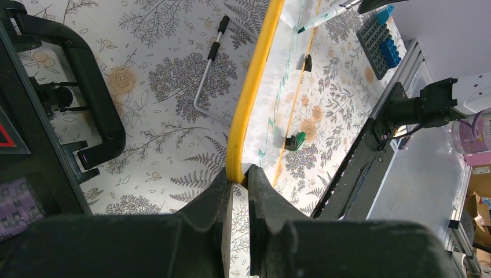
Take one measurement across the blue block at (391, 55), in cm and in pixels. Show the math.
True size: about 6.8 cm
Edge pixels: (385, 40), (396, 66)
Apparent size = sqrt((396 - 385)^2 + (66 - 40)^2) = 28 px
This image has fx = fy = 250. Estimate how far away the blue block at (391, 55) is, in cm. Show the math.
Distance = focal length * true size / apparent size = 250 * 6.8 / 28 = 60.7 cm
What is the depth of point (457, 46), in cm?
71.2
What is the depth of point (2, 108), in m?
0.187
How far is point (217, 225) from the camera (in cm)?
6.9
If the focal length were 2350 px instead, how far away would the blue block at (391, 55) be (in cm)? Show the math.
Distance = focal length * true size / apparent size = 2350 * 6.8 / 28 = 570.7 cm
